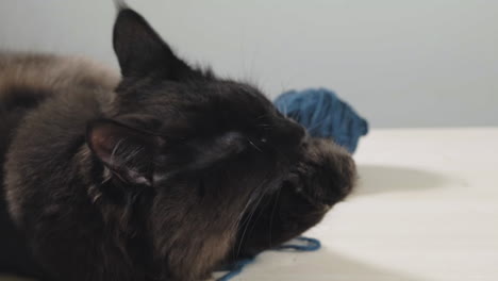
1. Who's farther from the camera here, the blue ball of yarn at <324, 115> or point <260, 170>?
the blue ball of yarn at <324, 115>
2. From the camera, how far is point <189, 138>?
43.5 centimetres
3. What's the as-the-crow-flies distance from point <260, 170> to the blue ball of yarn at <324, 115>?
21.5 centimetres
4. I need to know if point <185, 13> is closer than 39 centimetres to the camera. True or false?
false
